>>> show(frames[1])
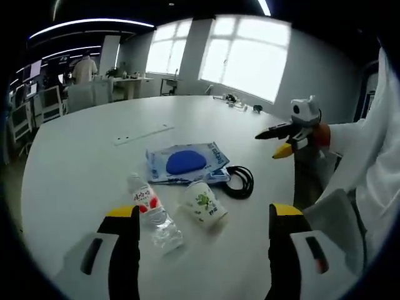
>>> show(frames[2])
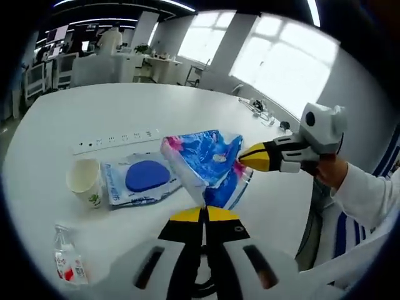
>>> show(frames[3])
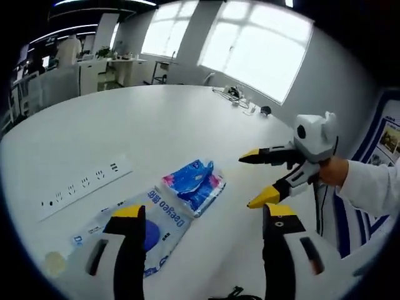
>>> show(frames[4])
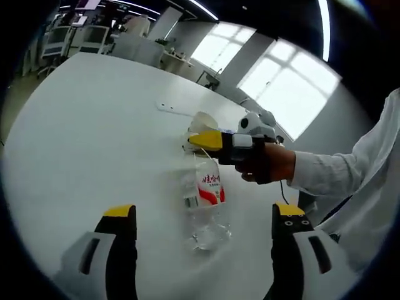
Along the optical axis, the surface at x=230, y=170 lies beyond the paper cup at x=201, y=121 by 0.08 m.
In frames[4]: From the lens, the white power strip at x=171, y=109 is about 0.43 m away.
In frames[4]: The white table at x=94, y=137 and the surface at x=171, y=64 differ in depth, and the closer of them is the white table at x=94, y=137.
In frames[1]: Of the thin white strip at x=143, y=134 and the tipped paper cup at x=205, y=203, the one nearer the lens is the tipped paper cup.
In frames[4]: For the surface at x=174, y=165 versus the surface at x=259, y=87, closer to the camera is the surface at x=174, y=165.
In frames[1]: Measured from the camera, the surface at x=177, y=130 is 0.57 m away.
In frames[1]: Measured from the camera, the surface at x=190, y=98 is 1.30 m away.
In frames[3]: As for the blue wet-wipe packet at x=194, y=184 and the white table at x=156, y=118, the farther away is the white table.
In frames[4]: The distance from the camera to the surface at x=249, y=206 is 0.30 m.
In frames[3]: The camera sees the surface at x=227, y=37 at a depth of 1.70 m.
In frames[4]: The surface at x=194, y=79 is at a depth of 3.51 m.
